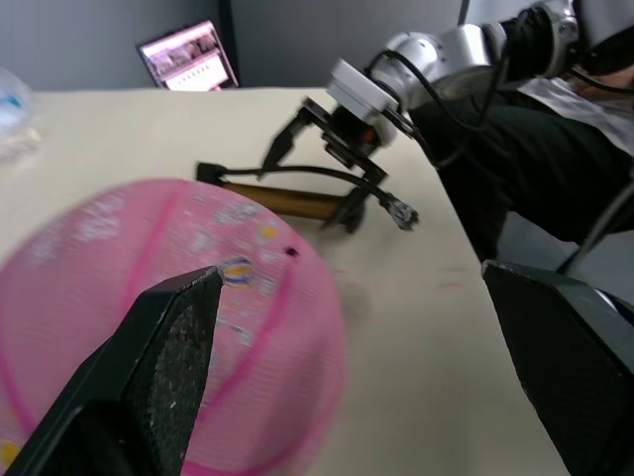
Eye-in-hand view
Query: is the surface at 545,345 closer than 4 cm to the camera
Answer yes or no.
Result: no
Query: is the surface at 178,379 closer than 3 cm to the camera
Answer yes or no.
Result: no
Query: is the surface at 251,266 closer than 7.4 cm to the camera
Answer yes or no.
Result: no
